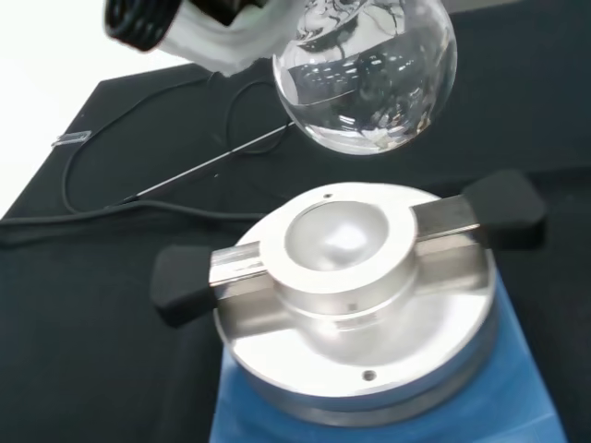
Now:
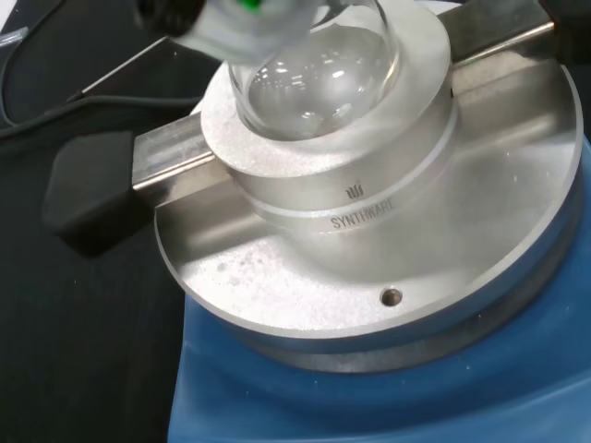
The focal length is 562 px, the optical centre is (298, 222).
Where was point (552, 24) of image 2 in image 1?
[478, 225]
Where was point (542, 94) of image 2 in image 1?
[472, 262]
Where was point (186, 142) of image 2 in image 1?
[248, 260]
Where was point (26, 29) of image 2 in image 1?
[89, 132]
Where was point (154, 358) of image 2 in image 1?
[179, 413]
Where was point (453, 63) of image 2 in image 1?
[418, 237]
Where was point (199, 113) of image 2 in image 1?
[258, 242]
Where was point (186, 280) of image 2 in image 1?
[235, 349]
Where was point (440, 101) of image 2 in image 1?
[409, 260]
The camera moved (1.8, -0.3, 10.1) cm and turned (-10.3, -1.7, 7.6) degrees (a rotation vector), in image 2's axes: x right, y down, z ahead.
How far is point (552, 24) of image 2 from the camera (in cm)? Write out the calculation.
Match in image 1: (478, 225)
Lens distortion: small
Without the rotation = (478, 225) rotated by (10.3, 1.7, -7.6) degrees = (492, 97)
Parallax in y = 97 - 24 = 73 px
Pixels from centre = 97 - 222 = -125 px
Depth = (focal length × move down - pixels from centre × move ahead) / parallax = (562 × (-0.3) - (-125) × 10.1) / 73 = (-168.6 - (-1262.5)) / 73 = 1093.9 / 73 = 15.0 cm
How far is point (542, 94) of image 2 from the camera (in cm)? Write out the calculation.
Match in image 1: (472, 262)
Lens distortion: small
Without the rotation = (472, 262) rotated by (10.3, 1.7, -7.6) degrees = (489, 136)
Parallax in x = 489 - 542 = -53 px
Pixels from centre = 489 - 298 = 191 px
Depth = (focal length × move right - pixels from centre × move ahead) / parallax = (562 × 1.8 - 191 × 10.1) / (-53) = (1011.6 - 1929.1) / (-53) = -917.5 / (-53) = 17.3 cm
